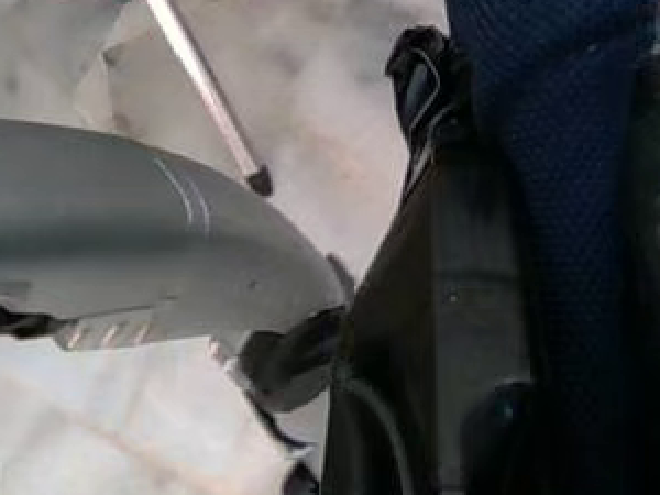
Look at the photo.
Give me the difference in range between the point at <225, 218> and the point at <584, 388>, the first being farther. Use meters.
About 0.381 m.

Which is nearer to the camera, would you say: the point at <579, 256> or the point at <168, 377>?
The point at <579, 256>.

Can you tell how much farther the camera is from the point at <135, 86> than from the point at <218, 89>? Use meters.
About 0.196 m.

